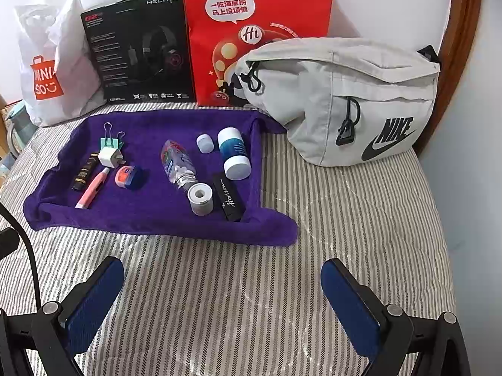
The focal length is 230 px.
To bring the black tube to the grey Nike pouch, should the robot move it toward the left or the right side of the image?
right

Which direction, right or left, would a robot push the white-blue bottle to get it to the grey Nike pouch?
right

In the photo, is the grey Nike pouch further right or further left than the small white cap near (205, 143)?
right

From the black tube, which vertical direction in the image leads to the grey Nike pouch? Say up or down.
up

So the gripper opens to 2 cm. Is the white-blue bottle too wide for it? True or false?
true

